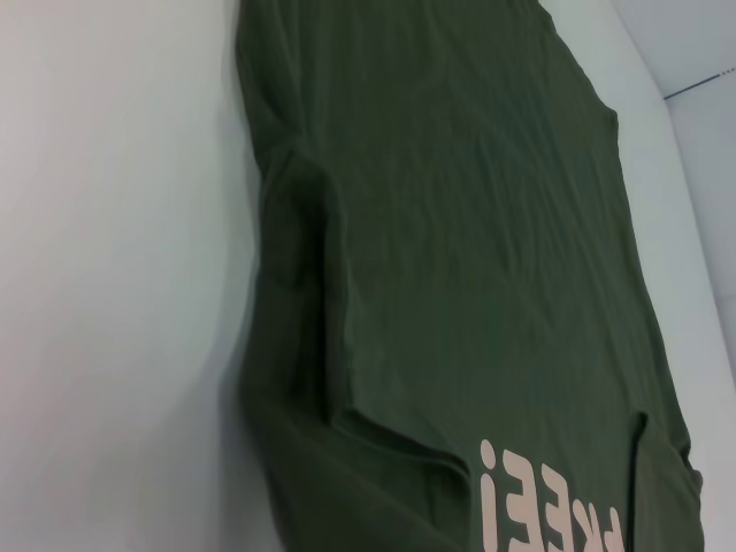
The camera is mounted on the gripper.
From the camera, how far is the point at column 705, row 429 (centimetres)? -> The point at column 705, row 429 sits about 70.3 cm away.
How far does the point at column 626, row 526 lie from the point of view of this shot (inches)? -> Looks like 17.3 in.
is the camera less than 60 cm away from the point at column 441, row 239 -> Yes
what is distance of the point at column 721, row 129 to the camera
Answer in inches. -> The point at column 721, row 129 sits about 43.1 in away.
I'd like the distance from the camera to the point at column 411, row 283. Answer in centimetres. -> Depth: 31.3 cm.
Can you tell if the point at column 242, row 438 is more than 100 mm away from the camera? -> Yes
